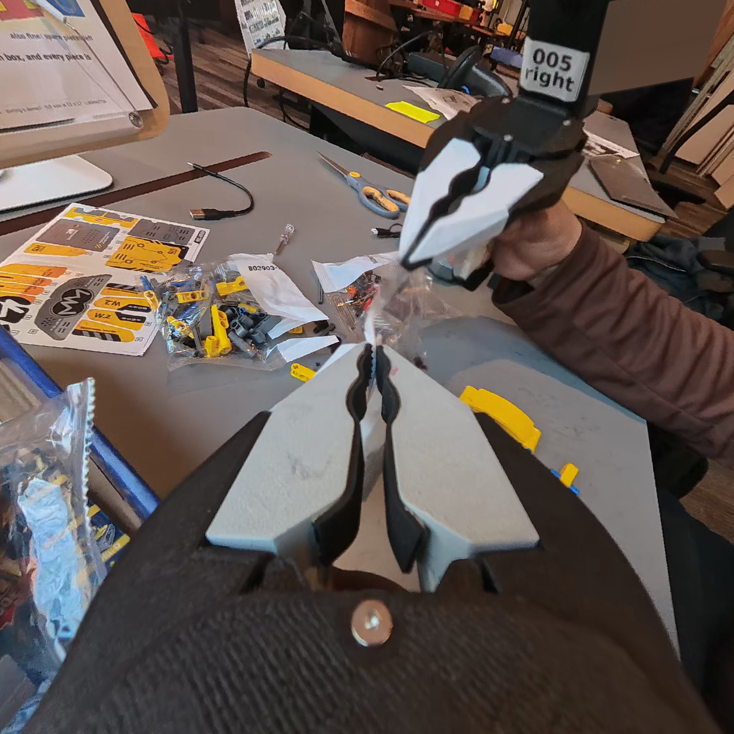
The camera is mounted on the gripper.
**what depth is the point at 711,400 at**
About 28.4 cm from the camera.

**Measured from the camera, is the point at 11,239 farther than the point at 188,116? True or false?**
false

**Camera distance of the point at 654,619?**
Roughly 5.1 cm.

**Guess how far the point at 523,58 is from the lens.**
Maybe 22.1 cm.

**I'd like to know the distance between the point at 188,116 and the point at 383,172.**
Somewhere around 32.6 cm.

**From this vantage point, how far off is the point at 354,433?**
I'd say 9.1 cm.

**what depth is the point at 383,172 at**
62.4 cm, roughly.

